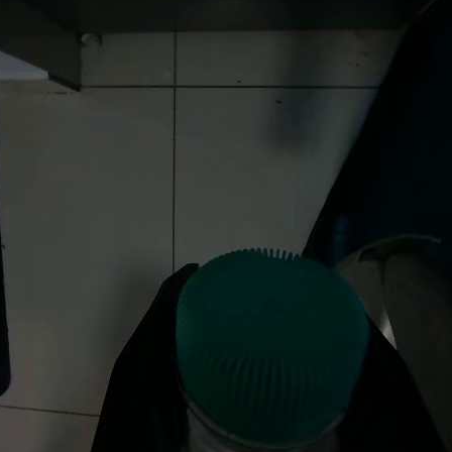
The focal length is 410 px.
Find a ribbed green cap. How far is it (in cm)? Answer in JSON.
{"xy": [273, 330], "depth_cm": 6.5}
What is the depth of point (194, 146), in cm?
64.7
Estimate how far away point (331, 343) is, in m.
0.07
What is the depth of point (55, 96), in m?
0.65
